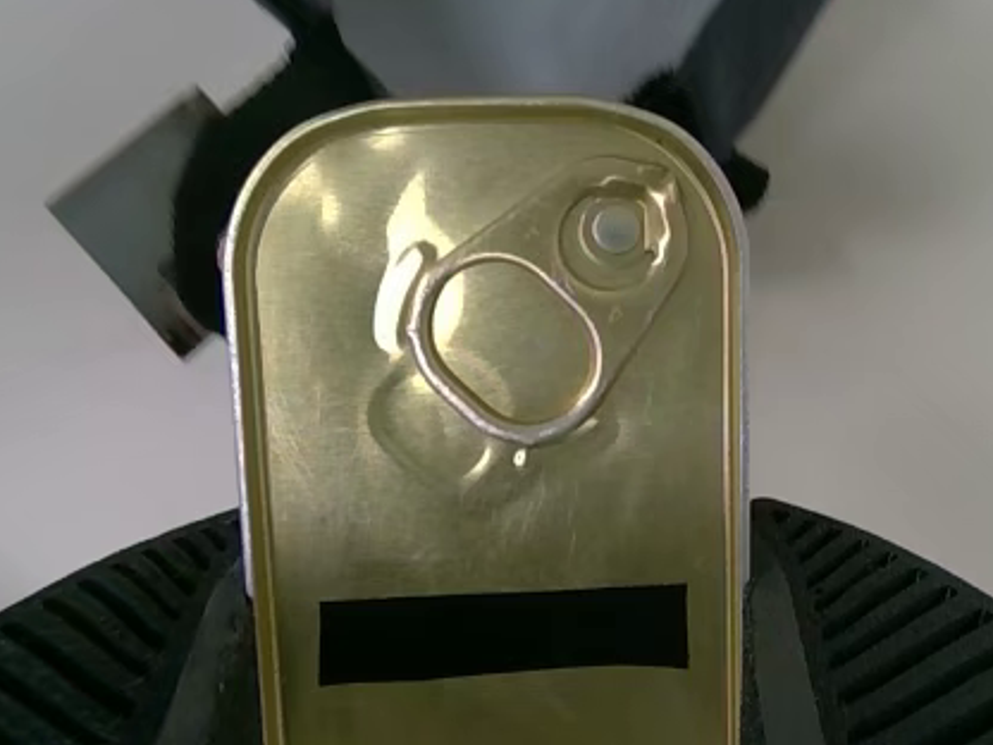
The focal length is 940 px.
What's the end-to-end length of the black strip at x=504, y=636, in centimeters? No need to be exact. 4 cm
